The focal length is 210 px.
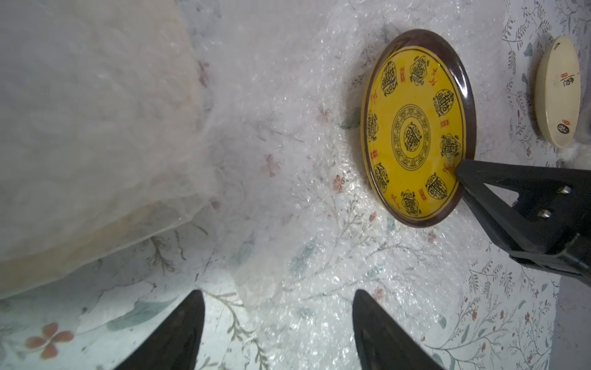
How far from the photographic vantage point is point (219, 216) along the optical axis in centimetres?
12.1

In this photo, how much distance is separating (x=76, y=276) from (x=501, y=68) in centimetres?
43.1

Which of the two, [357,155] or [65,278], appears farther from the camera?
[357,155]

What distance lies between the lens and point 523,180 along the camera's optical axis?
18.1 cm

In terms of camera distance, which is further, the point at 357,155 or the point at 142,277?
the point at 357,155

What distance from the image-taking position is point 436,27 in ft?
0.648

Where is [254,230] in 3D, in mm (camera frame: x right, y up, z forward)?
(-17, -28, 131)

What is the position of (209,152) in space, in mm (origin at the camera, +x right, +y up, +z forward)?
(-41, 16, 118)

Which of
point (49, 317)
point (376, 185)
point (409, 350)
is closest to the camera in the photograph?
point (409, 350)

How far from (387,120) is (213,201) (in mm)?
147

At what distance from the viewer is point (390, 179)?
6.80 inches

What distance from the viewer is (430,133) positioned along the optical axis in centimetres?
19.1

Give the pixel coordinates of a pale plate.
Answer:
(558, 92)

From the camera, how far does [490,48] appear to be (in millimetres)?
239

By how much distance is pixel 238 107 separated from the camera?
0.124m

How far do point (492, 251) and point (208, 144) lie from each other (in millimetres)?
351

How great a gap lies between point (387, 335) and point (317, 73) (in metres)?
0.143

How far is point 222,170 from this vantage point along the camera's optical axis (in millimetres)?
121
